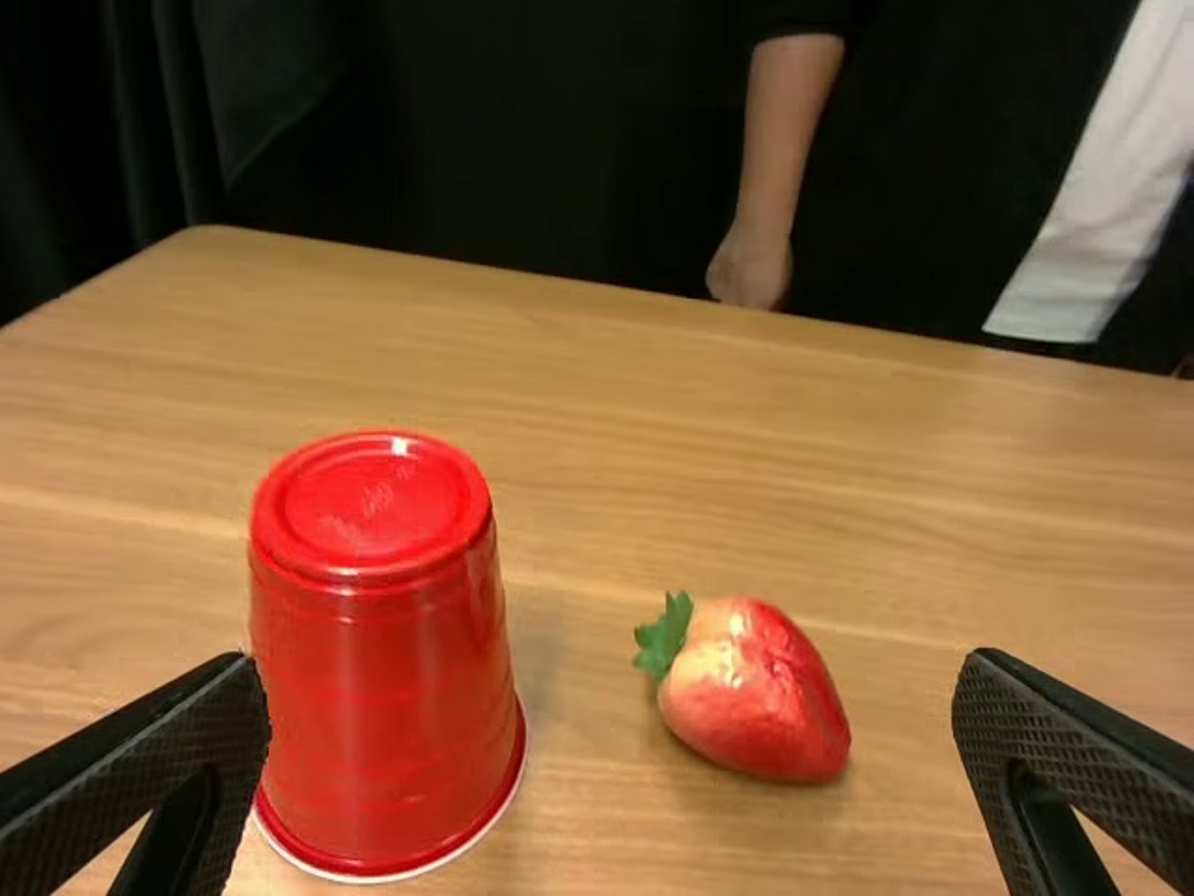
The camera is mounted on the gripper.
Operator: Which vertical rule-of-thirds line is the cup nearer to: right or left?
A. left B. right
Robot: A. left
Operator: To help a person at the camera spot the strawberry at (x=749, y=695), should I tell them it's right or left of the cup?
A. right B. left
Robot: A. right
